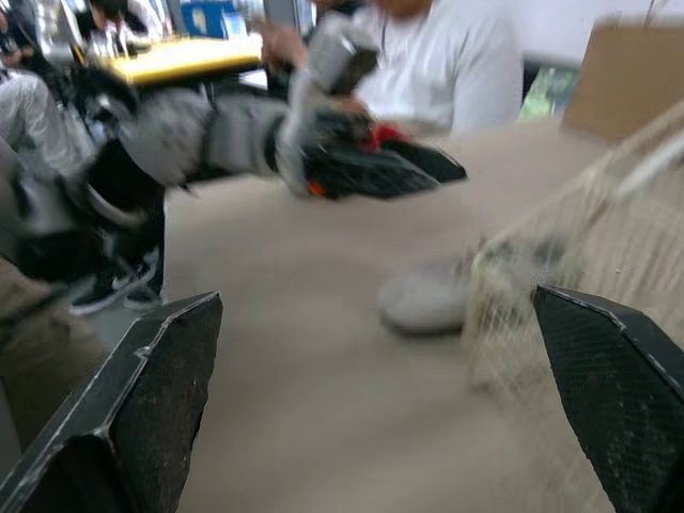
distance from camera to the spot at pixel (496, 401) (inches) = 10.8
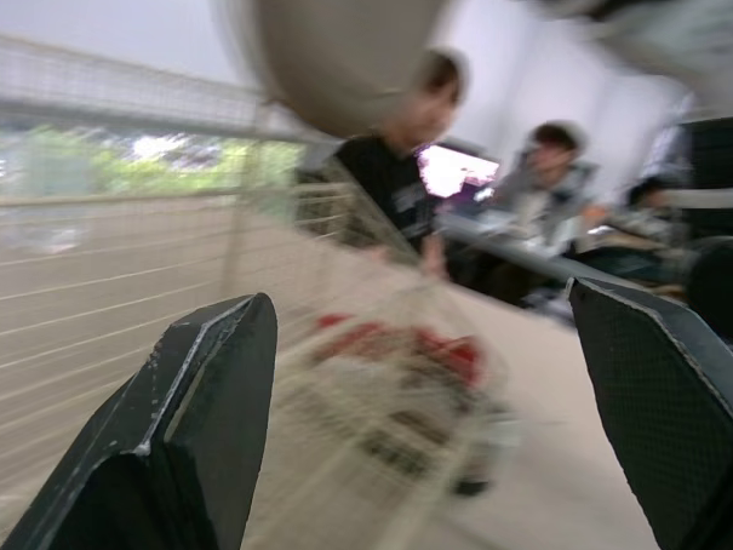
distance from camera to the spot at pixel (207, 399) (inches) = 2.5
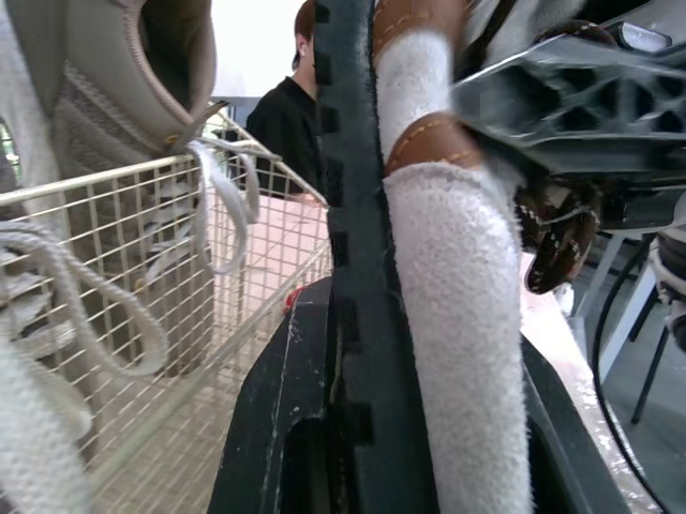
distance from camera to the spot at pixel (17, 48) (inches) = 5.8
